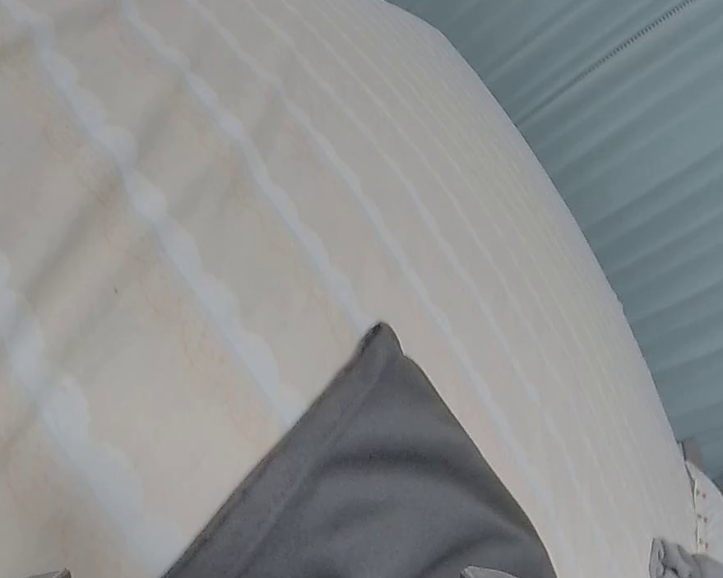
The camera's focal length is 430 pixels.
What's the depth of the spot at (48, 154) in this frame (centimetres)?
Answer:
14 cm
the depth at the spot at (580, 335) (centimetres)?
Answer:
59 cm
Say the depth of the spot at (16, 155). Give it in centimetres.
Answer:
13 cm
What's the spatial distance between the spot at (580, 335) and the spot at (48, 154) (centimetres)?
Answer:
63 cm
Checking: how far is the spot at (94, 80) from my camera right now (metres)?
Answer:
0.18 m
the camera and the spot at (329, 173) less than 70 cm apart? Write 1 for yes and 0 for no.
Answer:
1
